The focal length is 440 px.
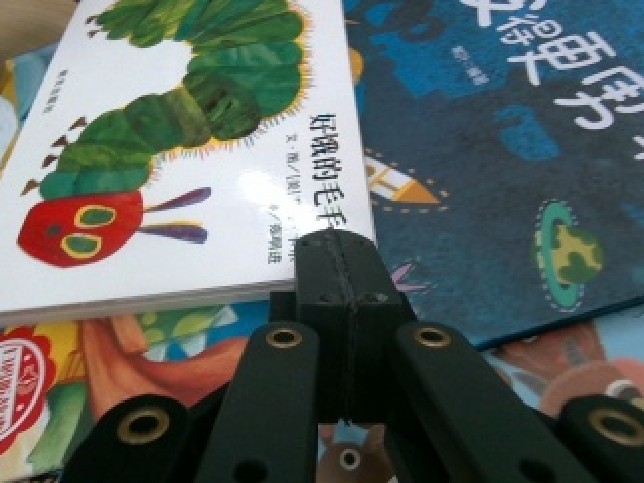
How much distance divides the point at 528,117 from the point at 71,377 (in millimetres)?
154

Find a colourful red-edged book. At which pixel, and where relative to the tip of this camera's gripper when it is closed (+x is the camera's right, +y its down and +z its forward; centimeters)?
(21,393), offset (-8.5, 3.6, 0.3)

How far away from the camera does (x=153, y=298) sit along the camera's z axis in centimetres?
11.1

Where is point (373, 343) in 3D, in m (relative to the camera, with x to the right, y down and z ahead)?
(0.008, 0.017, 0.073)

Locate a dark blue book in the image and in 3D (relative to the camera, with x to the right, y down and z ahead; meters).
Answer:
[552,151], at (0.066, -0.026, 0.129)

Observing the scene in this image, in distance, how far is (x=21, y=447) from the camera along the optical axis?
10.7 cm

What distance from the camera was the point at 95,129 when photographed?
156 millimetres

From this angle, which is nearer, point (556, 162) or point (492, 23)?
point (556, 162)

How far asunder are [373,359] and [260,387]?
23 mm

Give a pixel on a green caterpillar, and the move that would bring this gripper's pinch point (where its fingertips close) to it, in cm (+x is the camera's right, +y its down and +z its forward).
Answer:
[151, 127], offset (-6.1, -4.6, 3.7)

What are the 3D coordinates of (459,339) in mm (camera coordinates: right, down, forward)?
(21, 15, 69)

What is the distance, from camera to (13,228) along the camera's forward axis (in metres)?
0.129

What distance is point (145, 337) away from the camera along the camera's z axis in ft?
0.389

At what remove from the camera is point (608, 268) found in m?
0.108

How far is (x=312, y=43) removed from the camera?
0.536ft

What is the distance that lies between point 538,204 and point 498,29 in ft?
0.263

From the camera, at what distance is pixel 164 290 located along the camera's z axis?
10.7 centimetres

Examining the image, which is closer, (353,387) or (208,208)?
(353,387)

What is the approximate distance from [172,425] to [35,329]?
3.83 inches

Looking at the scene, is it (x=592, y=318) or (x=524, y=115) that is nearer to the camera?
(x=592, y=318)
